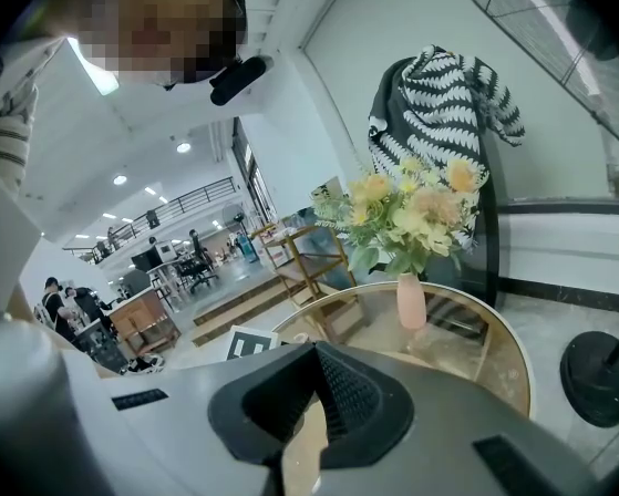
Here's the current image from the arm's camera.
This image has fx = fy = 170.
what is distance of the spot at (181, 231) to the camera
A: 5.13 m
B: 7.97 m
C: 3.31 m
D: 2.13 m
A

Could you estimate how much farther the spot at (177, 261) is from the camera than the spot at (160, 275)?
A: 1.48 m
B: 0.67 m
B

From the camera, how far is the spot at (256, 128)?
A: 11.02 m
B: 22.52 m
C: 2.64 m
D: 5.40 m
C

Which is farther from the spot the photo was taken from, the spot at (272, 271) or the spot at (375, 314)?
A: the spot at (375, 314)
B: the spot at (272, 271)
B

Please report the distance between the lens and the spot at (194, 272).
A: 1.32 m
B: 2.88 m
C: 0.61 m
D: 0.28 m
B

